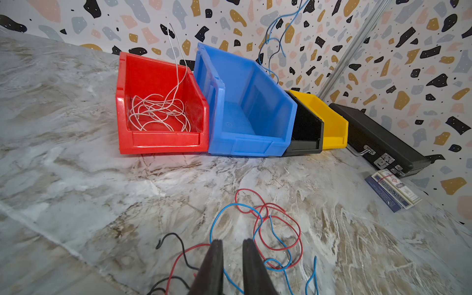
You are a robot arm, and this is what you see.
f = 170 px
How far the fingers are from the red bin @ (146,76) in mm?
Answer:
328 mm.
Distance the end effector must still advance to draw even with the blue bin @ (253,110) in mm?
Answer:
348 mm.
If I wanted my jaws lined up with the black bin @ (308,125), how far would I slide sideways in mm?
Answer:
Right 185 mm.
